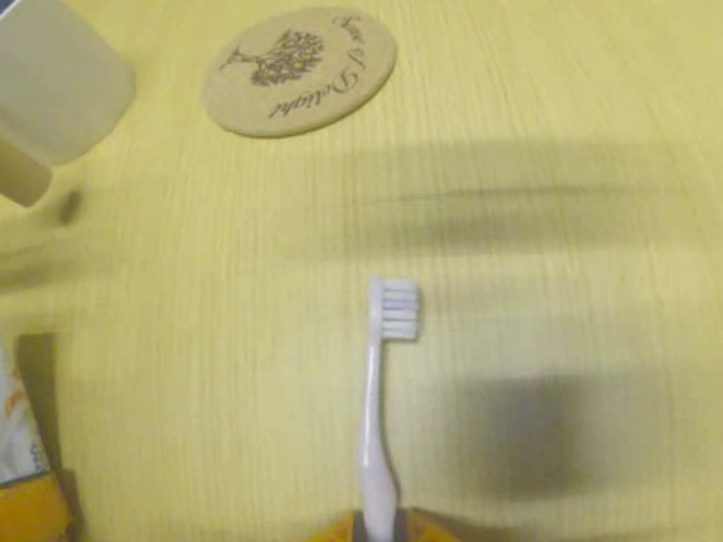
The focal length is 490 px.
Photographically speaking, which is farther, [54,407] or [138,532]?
[54,407]

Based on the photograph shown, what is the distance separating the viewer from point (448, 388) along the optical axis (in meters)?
0.141

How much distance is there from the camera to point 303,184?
0.580 feet

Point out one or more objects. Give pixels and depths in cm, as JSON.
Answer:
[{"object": "cup", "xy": [27, 96], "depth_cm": 16.3}, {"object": "pale slim toothbrush", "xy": [380, 482], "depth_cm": 13.0}]

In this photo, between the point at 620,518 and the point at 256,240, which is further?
the point at 256,240

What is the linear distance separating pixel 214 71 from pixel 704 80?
22.9cm

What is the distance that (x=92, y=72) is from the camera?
187mm

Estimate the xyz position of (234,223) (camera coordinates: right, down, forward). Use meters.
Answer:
(-0.048, -0.021, 0.176)

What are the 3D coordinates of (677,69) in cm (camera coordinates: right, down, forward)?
(14.1, -11.1, 16.8)

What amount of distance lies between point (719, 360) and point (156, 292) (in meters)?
0.205

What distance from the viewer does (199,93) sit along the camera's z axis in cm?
20.8

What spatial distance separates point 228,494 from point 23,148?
20.1 centimetres

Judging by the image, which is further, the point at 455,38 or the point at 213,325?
the point at 455,38

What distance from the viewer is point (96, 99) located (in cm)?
19.6

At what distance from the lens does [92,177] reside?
8.06 inches

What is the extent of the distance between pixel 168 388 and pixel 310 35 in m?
0.187

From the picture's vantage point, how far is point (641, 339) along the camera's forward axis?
0.439 feet

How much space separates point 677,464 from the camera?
4.58 inches
